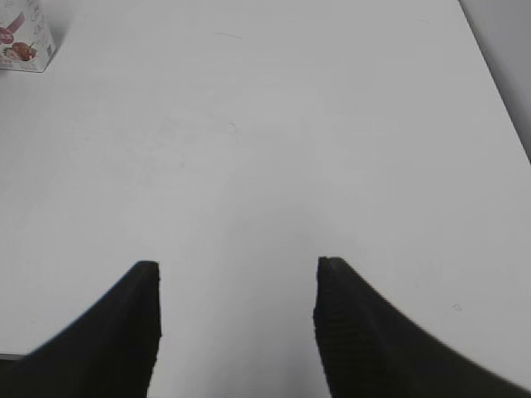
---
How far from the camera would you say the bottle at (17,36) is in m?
0.44 m
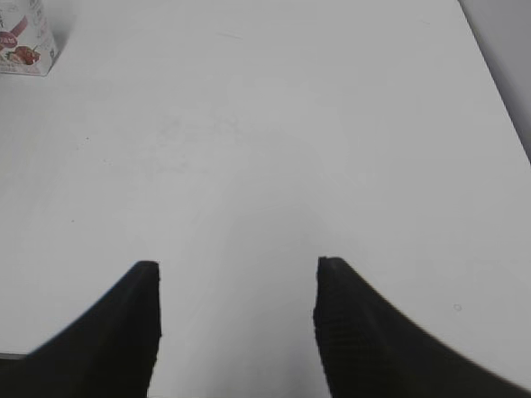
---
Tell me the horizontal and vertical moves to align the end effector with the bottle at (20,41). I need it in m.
left: 0.21 m; up: 0.03 m
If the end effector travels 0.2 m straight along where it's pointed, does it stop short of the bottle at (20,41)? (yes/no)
yes
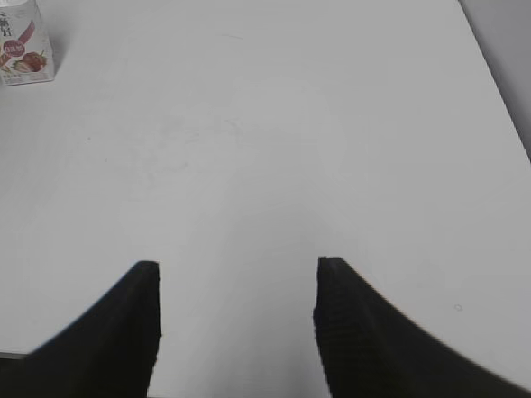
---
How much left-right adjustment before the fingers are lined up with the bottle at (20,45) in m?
left: 0.21 m
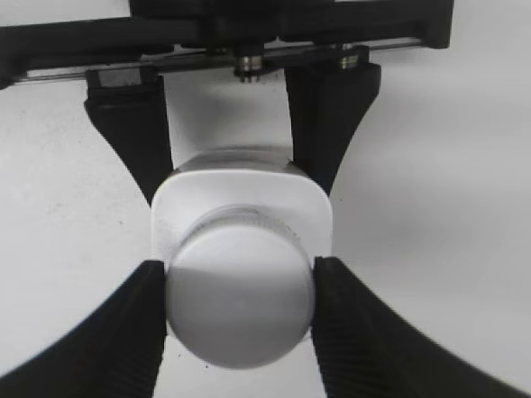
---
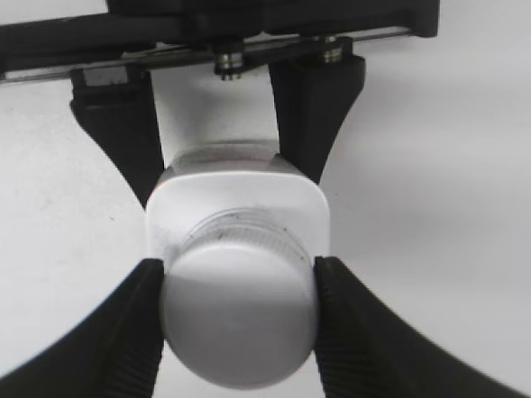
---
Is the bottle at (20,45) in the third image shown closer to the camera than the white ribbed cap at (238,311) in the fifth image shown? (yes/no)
no
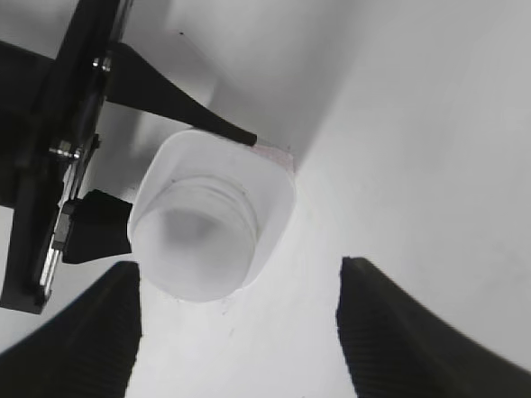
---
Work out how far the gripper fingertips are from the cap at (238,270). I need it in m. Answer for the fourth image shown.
0.02 m
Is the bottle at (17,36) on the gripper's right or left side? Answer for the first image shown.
left
